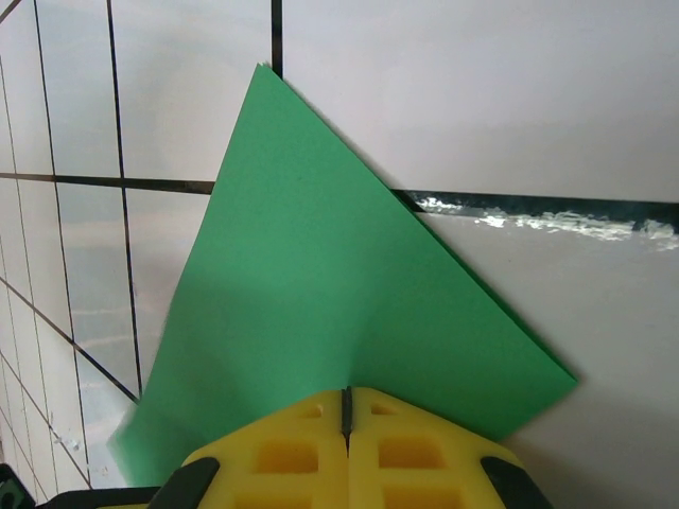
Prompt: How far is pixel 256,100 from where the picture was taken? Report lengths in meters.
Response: 0.105 m

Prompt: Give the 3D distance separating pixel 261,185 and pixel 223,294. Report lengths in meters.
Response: 0.039 m

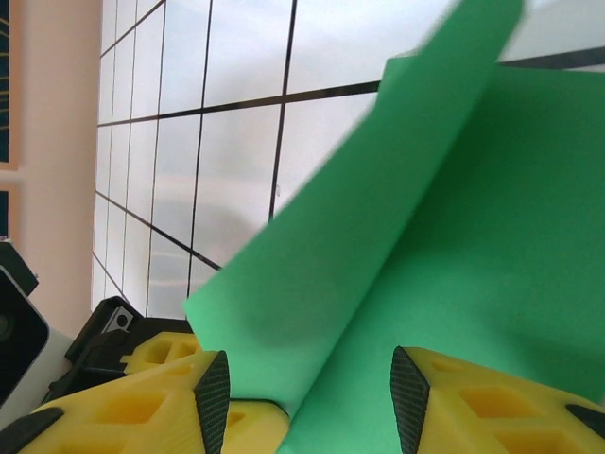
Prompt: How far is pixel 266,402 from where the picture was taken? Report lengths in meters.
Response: 0.129 m

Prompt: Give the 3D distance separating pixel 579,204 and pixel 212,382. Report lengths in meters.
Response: 0.094 m

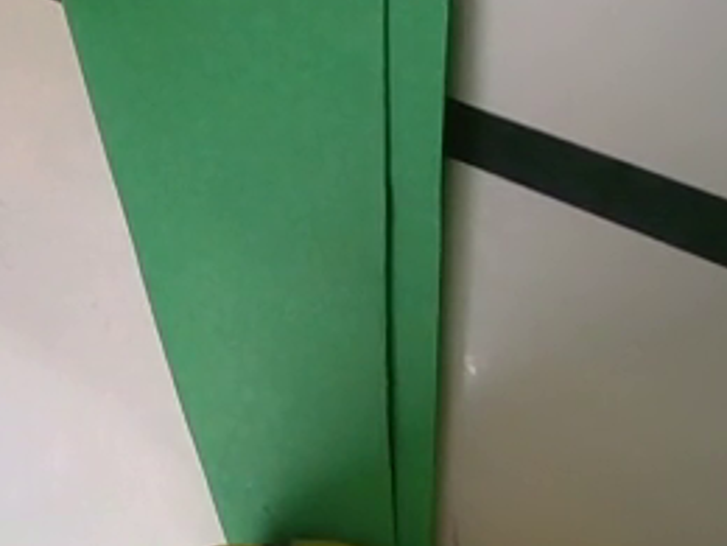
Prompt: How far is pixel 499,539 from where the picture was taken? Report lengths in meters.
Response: 0.083 m

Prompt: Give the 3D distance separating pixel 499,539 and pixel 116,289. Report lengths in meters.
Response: 0.042 m

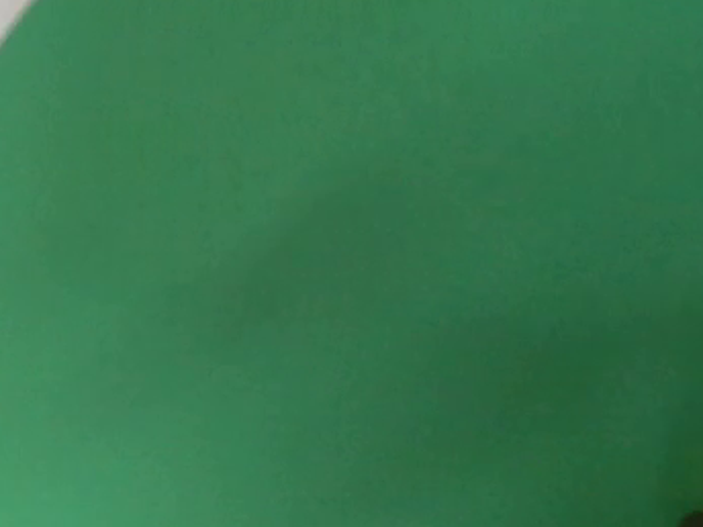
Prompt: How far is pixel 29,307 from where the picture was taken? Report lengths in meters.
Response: 0.125 m

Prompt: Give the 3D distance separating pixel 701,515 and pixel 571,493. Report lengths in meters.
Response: 0.015 m

